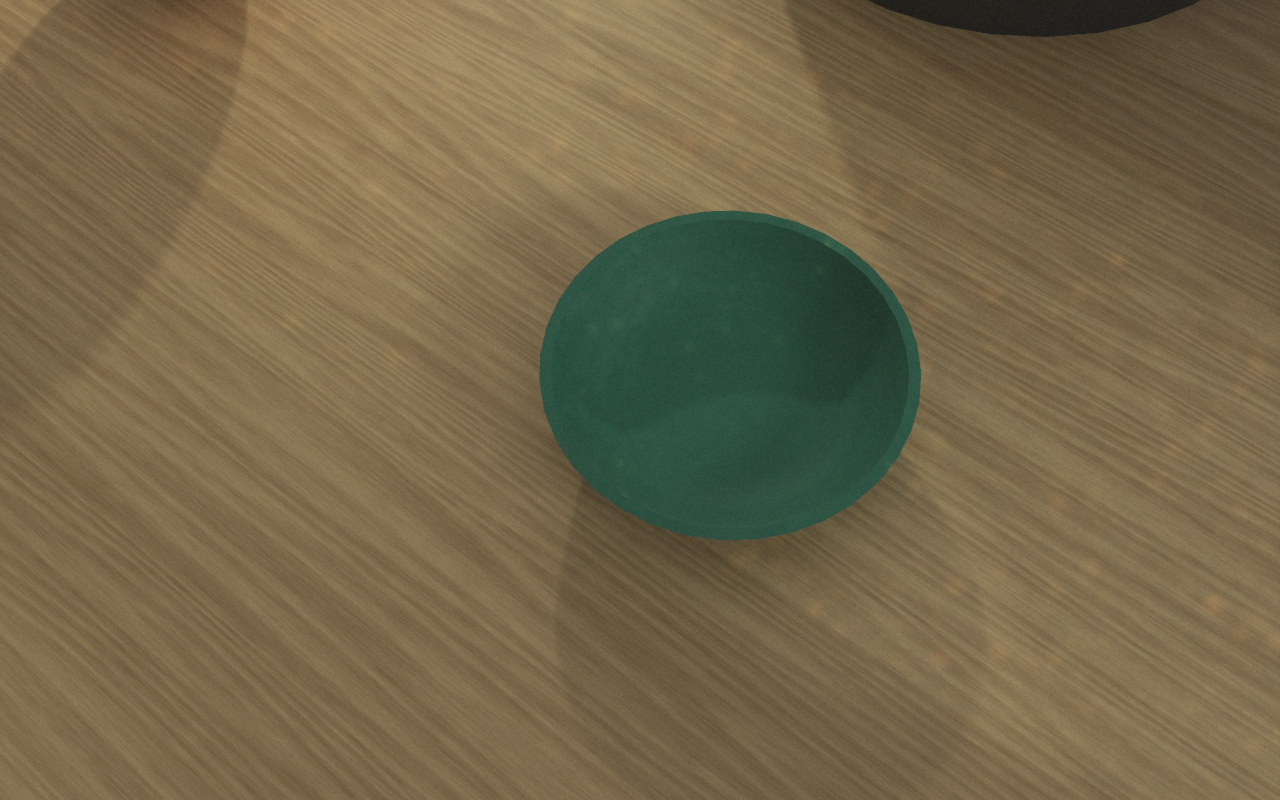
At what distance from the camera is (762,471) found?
31.0 cm

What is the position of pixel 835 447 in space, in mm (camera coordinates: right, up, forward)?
(50, -12, 311)

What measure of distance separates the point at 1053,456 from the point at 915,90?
12.8cm

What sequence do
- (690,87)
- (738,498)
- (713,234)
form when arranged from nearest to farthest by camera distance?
(738,498), (713,234), (690,87)

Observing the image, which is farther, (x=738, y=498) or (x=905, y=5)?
(x=905, y=5)

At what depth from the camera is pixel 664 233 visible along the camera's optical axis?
1.077 ft

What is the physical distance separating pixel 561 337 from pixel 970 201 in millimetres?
130

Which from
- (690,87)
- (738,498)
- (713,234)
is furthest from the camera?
(690,87)

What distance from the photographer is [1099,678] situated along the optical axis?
287 mm

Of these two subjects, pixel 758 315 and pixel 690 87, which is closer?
pixel 758 315

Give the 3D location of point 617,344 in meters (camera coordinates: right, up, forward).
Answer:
(-0.006, 0.015, 0.327)

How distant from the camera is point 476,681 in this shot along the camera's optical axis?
11.44 inches

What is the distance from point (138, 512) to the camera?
1.031ft

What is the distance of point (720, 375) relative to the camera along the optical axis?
12.77 inches

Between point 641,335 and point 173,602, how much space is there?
137 millimetres

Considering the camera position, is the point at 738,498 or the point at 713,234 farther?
the point at 713,234

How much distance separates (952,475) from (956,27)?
158 millimetres

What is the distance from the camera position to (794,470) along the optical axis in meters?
0.310

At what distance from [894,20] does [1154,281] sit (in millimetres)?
119

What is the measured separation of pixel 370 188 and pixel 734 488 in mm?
146

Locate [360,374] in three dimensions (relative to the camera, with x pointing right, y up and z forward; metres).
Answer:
(-0.076, 0.007, 0.332)

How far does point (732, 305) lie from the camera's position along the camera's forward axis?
33.4 cm

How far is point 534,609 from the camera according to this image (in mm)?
299
